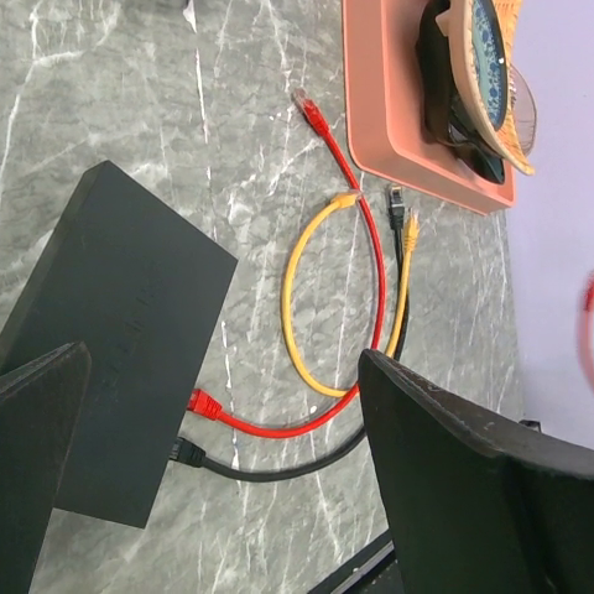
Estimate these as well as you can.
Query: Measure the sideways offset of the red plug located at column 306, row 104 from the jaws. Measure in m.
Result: right by 0.056 m
